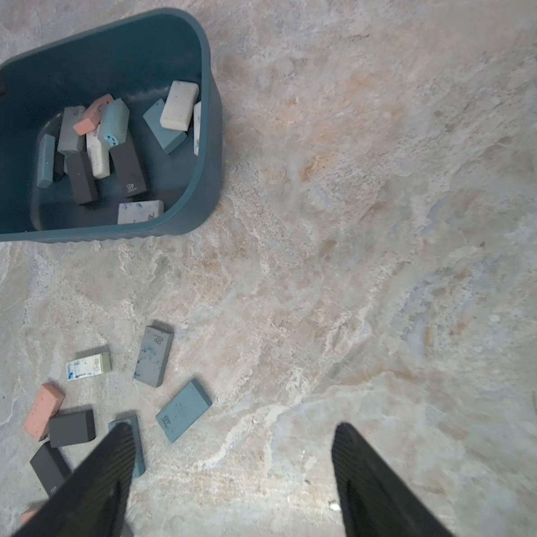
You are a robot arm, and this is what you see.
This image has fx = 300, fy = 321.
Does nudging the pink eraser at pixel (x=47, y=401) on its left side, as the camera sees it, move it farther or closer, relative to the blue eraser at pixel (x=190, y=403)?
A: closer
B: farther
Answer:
A
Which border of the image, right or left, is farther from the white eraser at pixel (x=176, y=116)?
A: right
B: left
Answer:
A
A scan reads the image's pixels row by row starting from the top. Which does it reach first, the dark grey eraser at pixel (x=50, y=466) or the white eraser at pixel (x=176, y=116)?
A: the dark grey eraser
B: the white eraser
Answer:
B
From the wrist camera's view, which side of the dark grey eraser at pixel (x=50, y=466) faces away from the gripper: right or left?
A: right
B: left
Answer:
B
